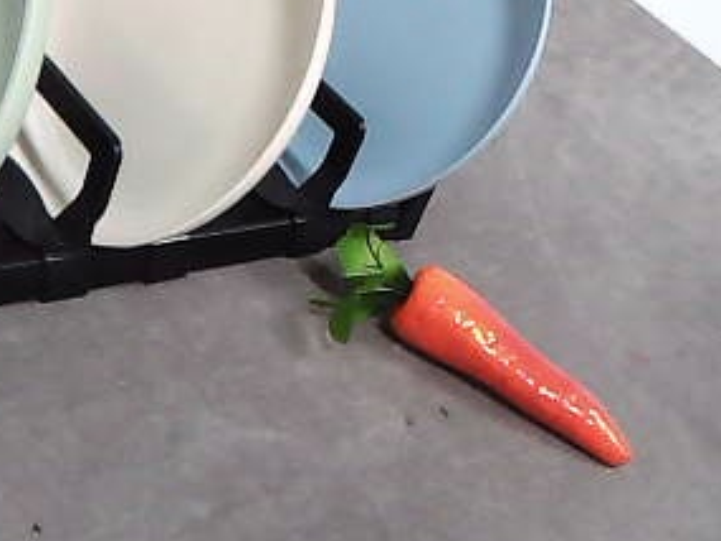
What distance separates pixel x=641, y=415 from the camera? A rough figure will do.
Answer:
roughly 620 mm
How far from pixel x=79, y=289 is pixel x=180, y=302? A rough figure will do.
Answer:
roughly 50 mm
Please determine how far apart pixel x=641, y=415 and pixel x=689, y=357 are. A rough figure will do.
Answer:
roughly 84 mm
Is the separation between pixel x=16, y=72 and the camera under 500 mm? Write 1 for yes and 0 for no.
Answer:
1
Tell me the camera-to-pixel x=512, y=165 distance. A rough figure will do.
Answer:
roughly 802 mm
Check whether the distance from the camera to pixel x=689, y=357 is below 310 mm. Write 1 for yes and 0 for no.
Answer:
0
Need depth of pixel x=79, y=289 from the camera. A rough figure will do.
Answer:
roughly 525 mm
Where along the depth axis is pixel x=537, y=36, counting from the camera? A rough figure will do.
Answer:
roughly 601 mm
